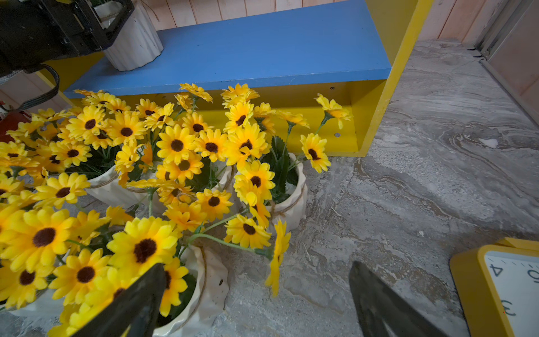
Question: lateral/vertical alignment correction for the white ribbed pot at 135,48
Give it in mm.
Answer: left 203 millimeters; up 111 millimeters

Question: lateral/vertical alignment correction for the bloom at 313,143
Give it in mm.
Answer: right 53 millimeters; up 23 millimeters

Question: Along the tool's pointing axis, how far past the tip is the bloom at 313,143 in mm?
Answer: about 116 millimeters

Question: Along the gripper's forward direction, how far do the fingertips have left to the white ribbed pot at 135,48 in mm?
Answer: about 289 millimeters

